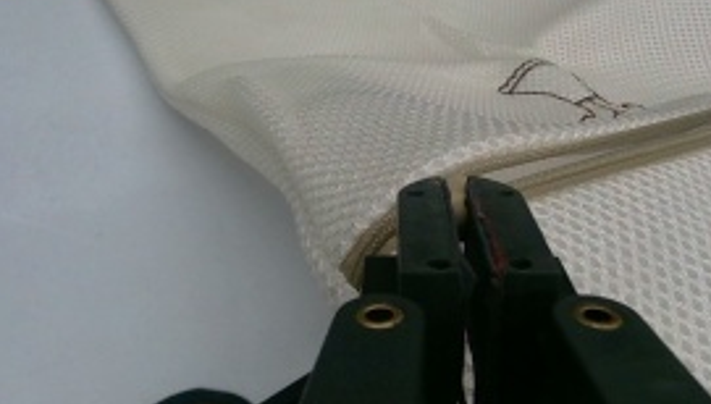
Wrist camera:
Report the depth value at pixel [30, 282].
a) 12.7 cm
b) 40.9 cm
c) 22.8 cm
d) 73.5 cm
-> c) 22.8 cm
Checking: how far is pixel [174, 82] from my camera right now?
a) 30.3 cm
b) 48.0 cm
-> a) 30.3 cm
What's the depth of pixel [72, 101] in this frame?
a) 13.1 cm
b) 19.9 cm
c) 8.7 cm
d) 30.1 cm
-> d) 30.1 cm
